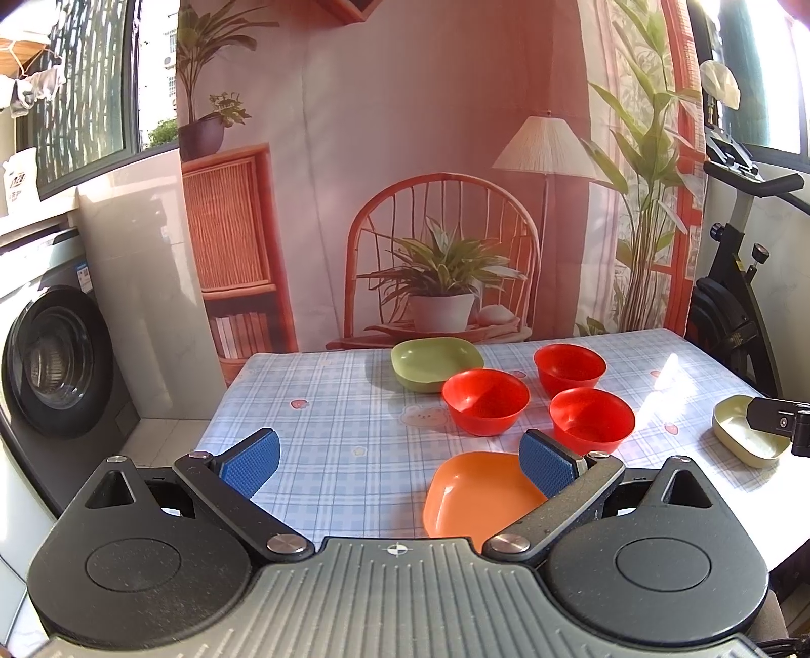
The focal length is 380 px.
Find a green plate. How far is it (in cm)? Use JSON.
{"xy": [423, 364], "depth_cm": 64.1}
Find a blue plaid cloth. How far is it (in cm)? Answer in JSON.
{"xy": [364, 444], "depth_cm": 47.5}
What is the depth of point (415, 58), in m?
0.56
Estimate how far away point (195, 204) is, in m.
0.66
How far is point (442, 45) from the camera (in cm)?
54.7
